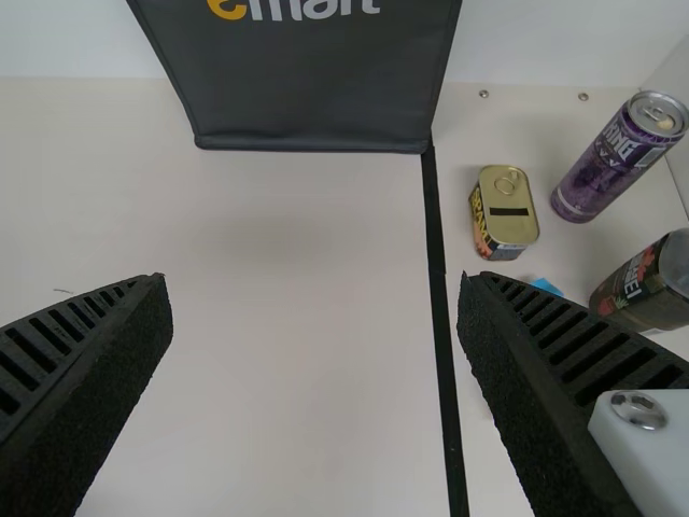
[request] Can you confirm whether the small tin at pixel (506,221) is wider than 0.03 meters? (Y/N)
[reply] Y
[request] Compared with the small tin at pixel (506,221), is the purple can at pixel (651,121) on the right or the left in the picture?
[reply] right
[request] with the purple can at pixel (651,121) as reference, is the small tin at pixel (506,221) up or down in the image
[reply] down
